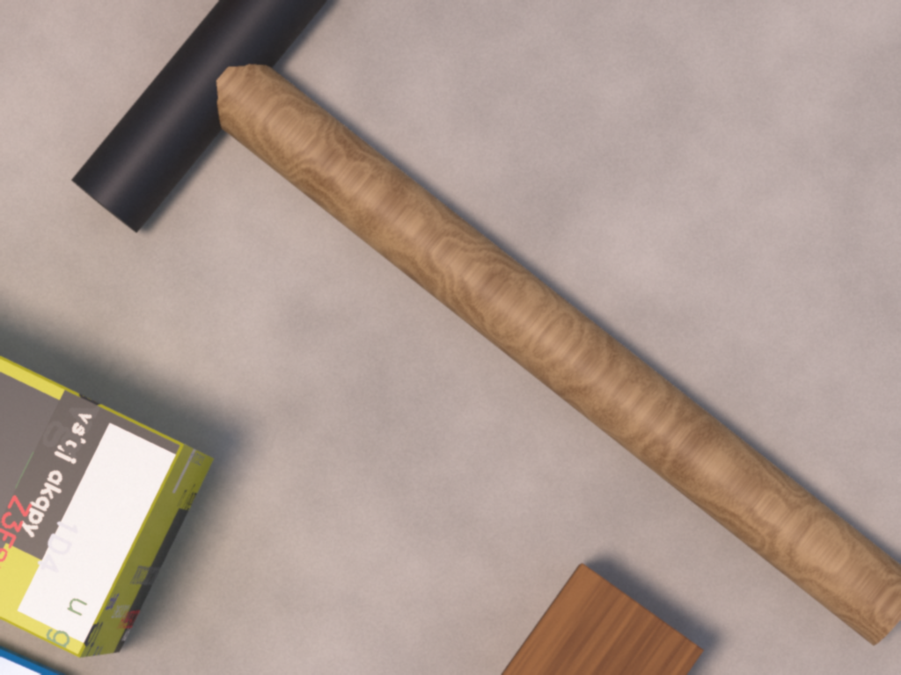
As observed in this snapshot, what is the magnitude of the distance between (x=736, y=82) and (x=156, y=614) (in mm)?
251

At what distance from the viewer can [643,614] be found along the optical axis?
74.7cm

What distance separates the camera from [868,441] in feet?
2.59

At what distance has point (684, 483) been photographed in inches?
30.25

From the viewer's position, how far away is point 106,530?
2.350 ft

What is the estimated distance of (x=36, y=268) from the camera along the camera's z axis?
31.51 inches

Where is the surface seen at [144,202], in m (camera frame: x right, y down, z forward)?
(-0.095, -0.042, 0.781)

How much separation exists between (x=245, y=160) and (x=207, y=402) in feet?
0.26

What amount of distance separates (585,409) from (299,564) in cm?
10.3

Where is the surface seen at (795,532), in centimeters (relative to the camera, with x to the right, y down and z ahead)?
(10.5, 5.9, 76.1)

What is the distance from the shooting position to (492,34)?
805 millimetres

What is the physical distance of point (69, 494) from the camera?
717 mm

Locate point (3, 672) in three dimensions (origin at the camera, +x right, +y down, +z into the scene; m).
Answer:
(-0.138, 0.104, 0.773)

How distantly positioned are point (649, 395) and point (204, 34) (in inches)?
7.04

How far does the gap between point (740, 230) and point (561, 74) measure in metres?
0.08

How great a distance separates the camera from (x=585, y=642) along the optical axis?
2.450 ft

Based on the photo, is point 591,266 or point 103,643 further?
point 591,266

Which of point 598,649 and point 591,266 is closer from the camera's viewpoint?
point 598,649

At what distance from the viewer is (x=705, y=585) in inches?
30.91
